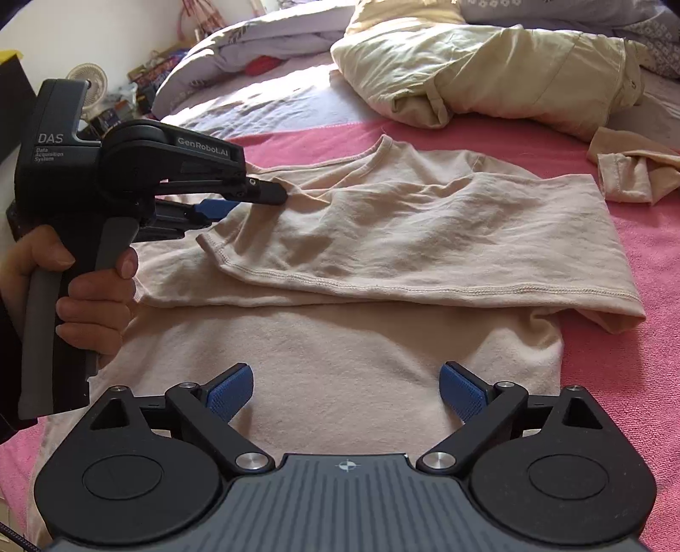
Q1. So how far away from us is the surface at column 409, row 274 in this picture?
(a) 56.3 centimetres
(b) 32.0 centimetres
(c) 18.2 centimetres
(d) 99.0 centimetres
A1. c

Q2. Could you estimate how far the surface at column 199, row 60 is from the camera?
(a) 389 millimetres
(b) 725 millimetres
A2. b

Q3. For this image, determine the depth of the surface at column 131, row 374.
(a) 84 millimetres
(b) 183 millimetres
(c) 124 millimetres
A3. b

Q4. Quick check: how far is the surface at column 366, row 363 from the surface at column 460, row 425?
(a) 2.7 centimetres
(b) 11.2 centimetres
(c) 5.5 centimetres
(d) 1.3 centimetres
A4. c

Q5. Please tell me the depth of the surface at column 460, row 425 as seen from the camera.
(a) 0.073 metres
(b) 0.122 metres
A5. b

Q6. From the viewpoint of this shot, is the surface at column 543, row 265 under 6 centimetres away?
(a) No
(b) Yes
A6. a

